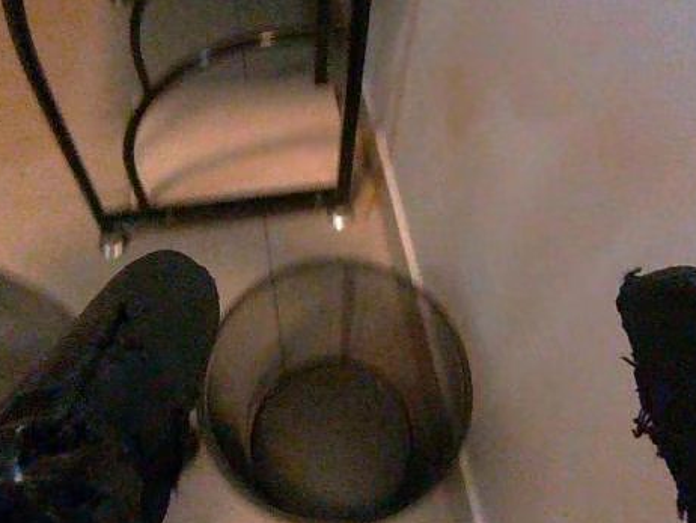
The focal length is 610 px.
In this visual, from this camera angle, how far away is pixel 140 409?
0.073 meters

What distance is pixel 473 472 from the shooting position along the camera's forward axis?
72.7 centimetres

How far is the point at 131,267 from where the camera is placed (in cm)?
8.8

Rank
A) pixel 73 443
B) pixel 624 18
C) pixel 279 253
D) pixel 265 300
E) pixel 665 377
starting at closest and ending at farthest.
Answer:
1. pixel 73 443
2. pixel 665 377
3. pixel 624 18
4. pixel 265 300
5. pixel 279 253

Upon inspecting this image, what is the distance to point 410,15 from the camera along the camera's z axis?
69.9 cm

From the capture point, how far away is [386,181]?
0.882m

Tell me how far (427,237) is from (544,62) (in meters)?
0.400

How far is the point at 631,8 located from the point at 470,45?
24.3cm

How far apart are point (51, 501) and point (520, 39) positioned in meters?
0.429

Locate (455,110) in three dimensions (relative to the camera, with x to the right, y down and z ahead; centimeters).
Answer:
(10.7, -14.9, 59.4)

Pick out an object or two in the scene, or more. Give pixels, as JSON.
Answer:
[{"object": "empty bin", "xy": [338, 391]}]

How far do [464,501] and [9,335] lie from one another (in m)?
0.534

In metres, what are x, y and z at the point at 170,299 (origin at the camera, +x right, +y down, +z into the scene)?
(-0.025, 0.005, 0.088)

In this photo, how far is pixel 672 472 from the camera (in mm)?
85

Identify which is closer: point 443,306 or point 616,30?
point 616,30

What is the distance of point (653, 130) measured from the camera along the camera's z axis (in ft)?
0.950

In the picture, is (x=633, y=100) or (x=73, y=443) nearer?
(x=73, y=443)

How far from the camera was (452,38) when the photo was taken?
1.869 feet
